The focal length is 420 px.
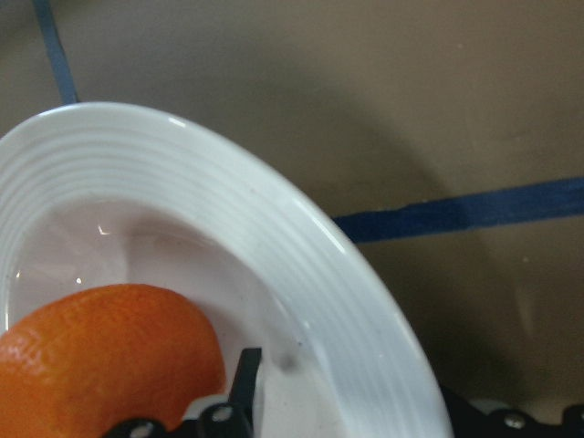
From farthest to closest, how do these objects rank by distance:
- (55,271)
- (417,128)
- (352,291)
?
(55,271) > (417,128) > (352,291)

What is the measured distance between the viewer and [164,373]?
5.05 inches

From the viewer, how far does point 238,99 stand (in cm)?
14.8

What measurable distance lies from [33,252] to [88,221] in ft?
0.12

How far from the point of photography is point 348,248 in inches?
4.01

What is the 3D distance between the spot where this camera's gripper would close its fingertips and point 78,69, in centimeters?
16.0

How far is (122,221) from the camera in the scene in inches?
5.93

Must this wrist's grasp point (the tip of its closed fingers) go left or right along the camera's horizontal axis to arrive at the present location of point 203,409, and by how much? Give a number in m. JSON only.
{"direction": "left", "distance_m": 0.036}

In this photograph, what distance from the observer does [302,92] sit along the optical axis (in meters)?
0.14

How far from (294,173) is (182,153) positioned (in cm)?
4.0

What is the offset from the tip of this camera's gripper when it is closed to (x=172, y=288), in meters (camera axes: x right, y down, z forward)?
(-0.059, -0.031, 0.003)

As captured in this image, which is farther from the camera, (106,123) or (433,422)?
(106,123)

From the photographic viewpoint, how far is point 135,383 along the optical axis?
121mm

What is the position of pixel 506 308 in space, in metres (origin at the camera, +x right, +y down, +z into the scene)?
(0.063, 0.026, 0.125)

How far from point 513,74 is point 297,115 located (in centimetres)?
6.3

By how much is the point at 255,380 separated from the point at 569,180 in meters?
0.10

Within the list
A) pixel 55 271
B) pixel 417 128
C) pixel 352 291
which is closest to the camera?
pixel 352 291

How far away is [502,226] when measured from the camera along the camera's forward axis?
120mm

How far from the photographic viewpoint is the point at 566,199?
11.1 centimetres

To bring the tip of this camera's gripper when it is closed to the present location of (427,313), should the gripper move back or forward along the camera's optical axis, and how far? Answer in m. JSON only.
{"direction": "back", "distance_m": 0.025}

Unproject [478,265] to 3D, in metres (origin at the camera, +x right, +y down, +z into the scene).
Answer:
(0.055, 0.014, 0.125)

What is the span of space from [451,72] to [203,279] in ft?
0.35

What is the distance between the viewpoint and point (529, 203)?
0.378 feet

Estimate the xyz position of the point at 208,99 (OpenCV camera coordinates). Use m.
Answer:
(-0.031, -0.043, 0.153)

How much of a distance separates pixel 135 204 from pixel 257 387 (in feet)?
0.23

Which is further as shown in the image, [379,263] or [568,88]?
[379,263]
